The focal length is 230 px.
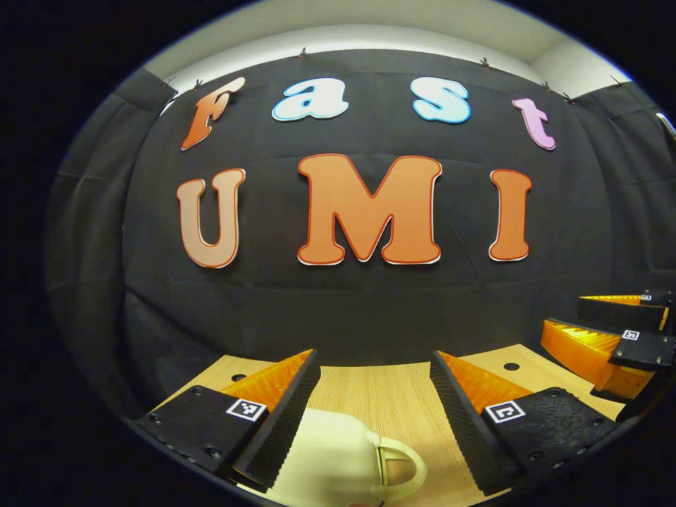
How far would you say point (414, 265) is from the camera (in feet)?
1.771

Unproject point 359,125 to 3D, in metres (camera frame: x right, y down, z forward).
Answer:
(0.041, -0.390, 0.516)

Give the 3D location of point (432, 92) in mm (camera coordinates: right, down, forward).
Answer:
(254, -565, 474)

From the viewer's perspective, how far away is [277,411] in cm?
7.0

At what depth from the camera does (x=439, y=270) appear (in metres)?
0.534

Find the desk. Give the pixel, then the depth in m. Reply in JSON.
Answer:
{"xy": [378, 402], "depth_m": 0.443}

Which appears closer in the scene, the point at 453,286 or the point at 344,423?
the point at 344,423

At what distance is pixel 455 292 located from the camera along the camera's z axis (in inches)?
21.35

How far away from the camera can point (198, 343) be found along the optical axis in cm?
67.1

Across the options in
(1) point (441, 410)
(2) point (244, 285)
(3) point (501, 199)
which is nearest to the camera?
(1) point (441, 410)

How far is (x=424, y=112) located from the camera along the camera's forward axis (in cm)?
48.3

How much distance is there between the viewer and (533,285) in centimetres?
51.1

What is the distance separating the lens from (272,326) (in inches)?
24.56

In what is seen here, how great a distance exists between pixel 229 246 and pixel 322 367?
50.4 centimetres

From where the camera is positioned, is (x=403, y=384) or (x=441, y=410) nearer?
(x=441, y=410)

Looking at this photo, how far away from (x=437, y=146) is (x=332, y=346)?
69.6 cm

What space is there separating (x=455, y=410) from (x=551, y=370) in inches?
27.39

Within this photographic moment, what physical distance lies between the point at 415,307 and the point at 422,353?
18.5 cm
